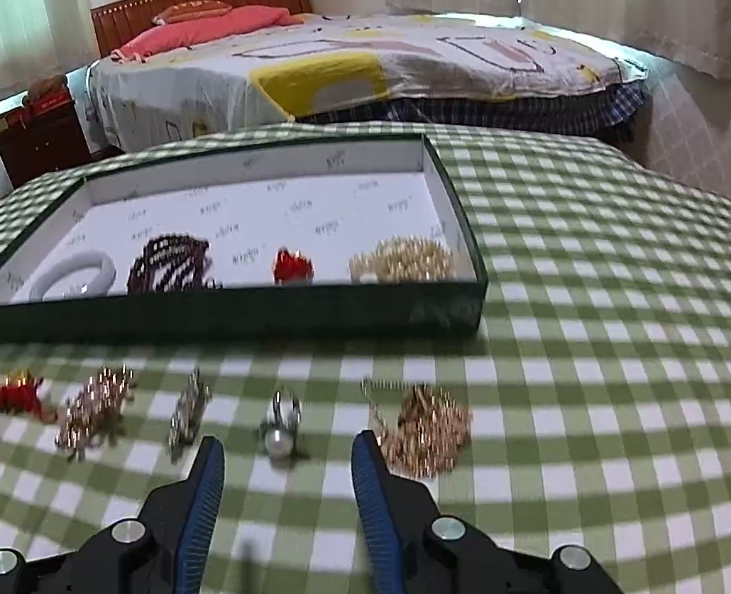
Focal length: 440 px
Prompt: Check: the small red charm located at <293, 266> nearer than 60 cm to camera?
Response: yes

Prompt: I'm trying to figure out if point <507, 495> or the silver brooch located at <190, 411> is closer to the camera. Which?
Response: point <507, 495>

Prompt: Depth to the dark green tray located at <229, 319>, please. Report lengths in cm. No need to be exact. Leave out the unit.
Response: 20

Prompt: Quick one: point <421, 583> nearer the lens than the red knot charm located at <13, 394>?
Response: yes

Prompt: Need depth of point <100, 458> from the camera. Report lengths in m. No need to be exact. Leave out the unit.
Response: 0.16

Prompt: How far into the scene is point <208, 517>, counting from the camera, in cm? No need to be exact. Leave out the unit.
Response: 9

